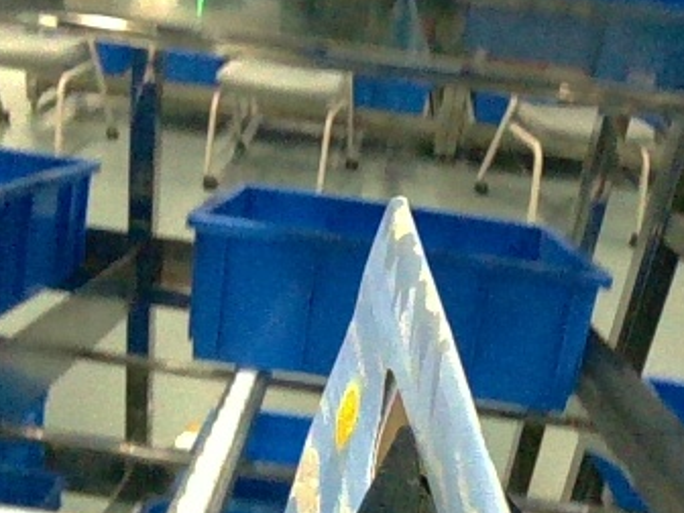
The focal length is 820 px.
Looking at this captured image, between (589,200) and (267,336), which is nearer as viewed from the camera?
(267,336)

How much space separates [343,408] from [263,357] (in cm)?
78.0

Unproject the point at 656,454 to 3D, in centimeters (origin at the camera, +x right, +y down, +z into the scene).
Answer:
(31.9, 20.2, 81.7)

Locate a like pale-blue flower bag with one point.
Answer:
(389,296)

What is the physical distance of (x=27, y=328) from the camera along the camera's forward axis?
2.716ft

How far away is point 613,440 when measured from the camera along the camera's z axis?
0.898 m

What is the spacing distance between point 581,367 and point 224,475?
1.715 ft

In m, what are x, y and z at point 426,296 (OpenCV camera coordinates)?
(0.012, 0.006, 0.118)

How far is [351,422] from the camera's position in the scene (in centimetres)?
15.0

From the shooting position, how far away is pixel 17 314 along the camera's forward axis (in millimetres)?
1029

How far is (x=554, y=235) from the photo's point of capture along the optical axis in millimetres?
1132

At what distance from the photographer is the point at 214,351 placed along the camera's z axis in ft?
3.086

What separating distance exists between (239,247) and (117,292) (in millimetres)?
296

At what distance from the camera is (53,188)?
1065 mm

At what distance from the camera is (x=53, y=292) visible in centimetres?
112.0

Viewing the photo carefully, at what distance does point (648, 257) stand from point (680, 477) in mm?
425
